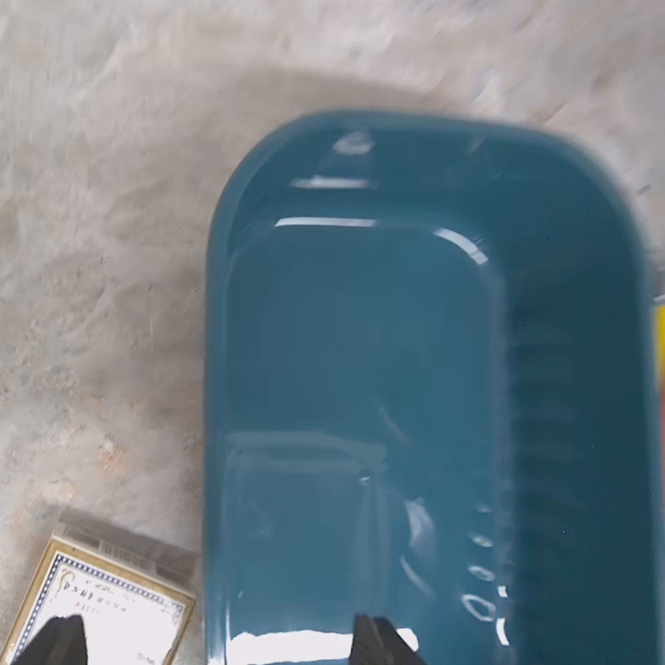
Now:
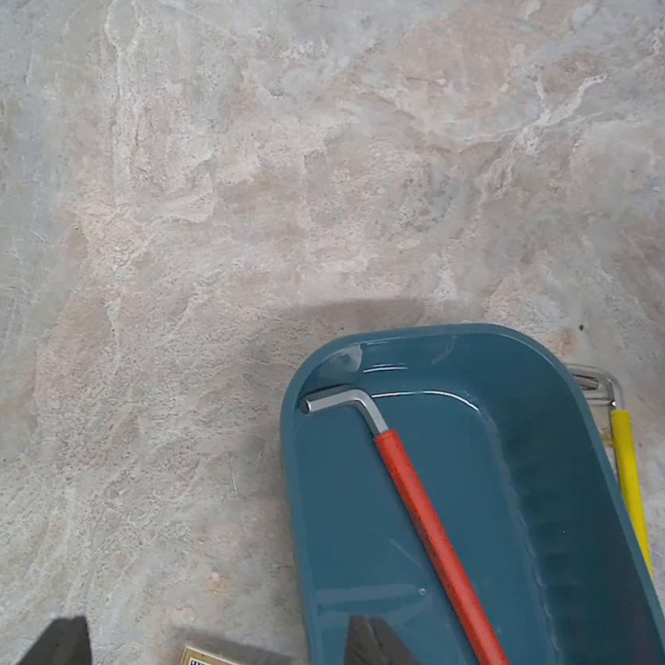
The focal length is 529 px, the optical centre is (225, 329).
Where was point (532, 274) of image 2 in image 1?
[604, 103]
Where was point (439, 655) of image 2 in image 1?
[381, 564]
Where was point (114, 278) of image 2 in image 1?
out of view
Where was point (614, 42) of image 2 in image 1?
out of view
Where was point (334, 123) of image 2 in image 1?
out of view
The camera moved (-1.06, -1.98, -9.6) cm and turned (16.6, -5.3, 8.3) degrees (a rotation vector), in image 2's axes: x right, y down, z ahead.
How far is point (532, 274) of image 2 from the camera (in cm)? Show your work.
Match in image 1: (604, 103)
Lens distortion: small, but non-square pixels can throw off triangulation
Depth: about 36.3 cm
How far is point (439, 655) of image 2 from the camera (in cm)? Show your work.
Match in image 1: (381, 564)
Lens distortion: small, but non-square pixels can throw off triangulation
Depth: about 28.1 cm
